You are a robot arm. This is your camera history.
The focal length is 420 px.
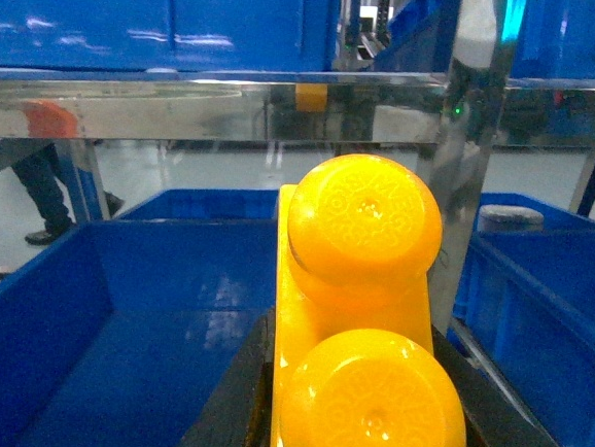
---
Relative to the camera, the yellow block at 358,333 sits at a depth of 0.064 m.
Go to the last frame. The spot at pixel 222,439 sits 0.060 m from the camera.
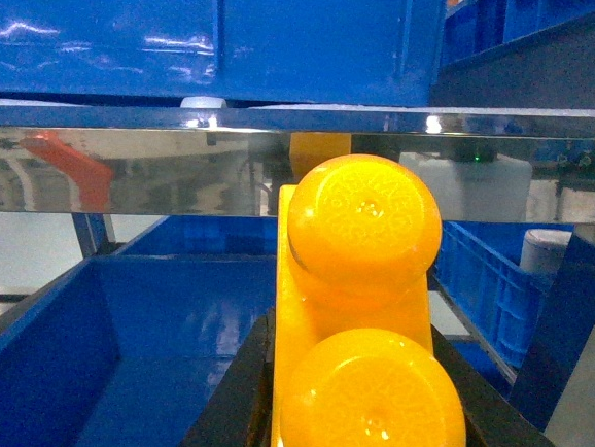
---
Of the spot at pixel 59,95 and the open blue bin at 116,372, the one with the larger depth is the open blue bin at 116,372.
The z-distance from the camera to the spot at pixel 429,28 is 0.237 m.
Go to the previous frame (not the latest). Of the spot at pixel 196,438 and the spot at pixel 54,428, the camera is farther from the spot at pixel 54,428.
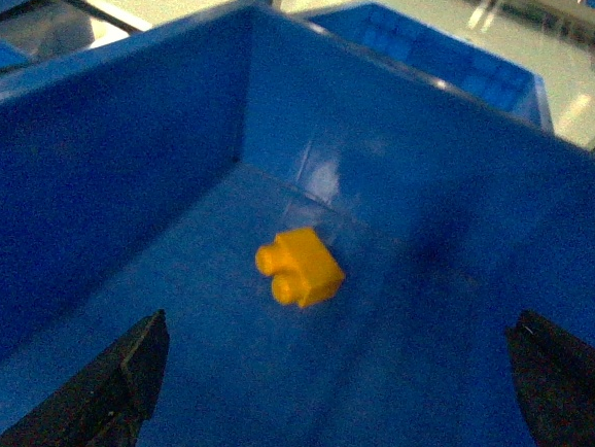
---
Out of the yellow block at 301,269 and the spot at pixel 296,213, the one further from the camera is the spot at pixel 296,213.
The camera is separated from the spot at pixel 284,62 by 0.398 m.
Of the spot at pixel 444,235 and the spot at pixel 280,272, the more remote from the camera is the spot at pixel 444,235.
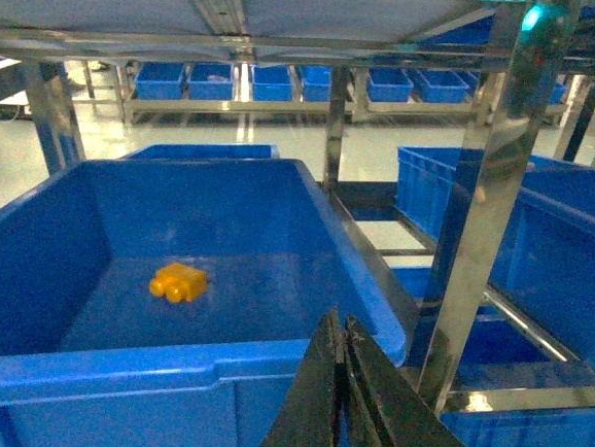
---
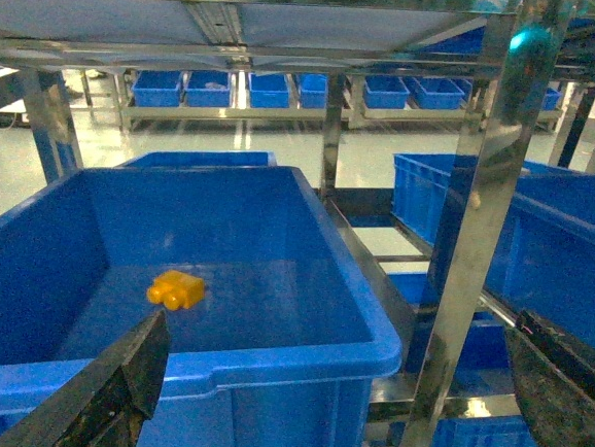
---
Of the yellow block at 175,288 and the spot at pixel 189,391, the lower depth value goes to the spot at pixel 189,391.
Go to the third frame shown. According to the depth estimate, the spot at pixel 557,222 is 0.339 m from the camera.
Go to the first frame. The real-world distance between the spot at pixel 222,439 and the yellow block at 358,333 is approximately 0.026 m.
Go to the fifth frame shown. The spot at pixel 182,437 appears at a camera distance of 0.238 m.
